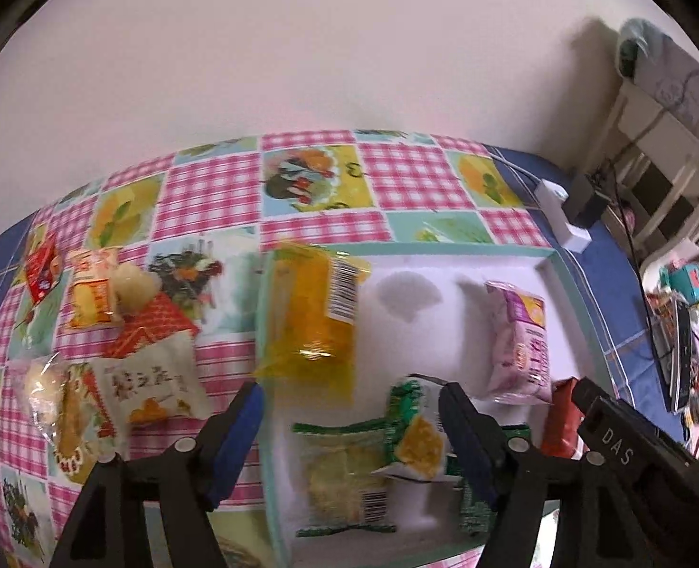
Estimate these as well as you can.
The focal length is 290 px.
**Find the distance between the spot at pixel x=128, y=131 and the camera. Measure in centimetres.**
27.8 cm.

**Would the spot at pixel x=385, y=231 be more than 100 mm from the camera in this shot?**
Yep.

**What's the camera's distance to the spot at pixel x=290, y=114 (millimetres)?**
339 mm.

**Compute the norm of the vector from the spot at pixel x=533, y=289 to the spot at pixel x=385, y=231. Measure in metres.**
0.161 m.

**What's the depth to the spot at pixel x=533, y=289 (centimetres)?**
25.5 cm.

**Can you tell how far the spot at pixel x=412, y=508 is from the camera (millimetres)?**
144 mm.

